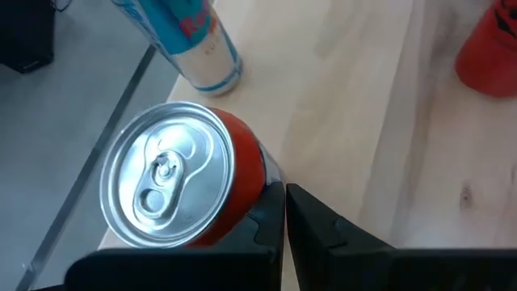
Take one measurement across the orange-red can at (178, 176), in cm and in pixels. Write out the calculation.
Actual size ≈ 6.1 cm
Opposite edges: (119, 237), (237, 118)
Apparent size = √((237 − 119)² + (237 − 118)²) = 168 px
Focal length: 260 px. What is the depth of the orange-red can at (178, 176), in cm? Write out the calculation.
Distance from the camera = focal length × actual size / apparent size = 260 × 6.1 / 168 = 9.4 cm
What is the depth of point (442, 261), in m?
0.034
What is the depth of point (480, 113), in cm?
22.5
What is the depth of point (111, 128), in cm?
148.5
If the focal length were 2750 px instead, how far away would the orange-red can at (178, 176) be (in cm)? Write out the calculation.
Distance from the camera = focal length × actual size / apparent size = 2750 × 6.1 / 168 = 99.9 cm
